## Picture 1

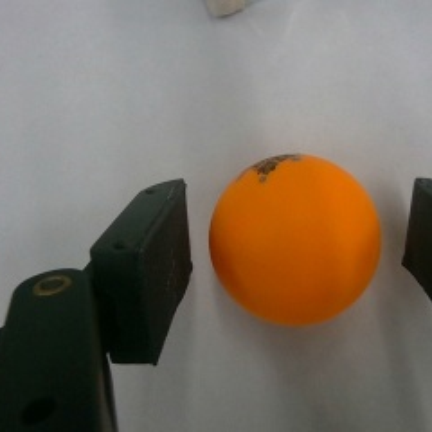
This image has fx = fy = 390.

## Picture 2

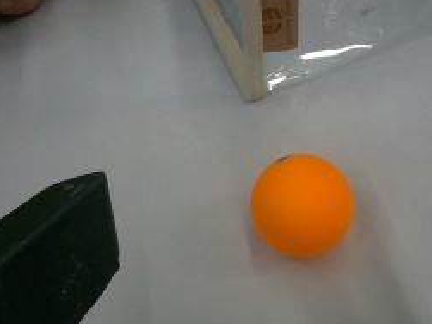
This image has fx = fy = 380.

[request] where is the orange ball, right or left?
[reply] Right.
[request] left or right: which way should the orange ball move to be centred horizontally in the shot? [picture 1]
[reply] Left.
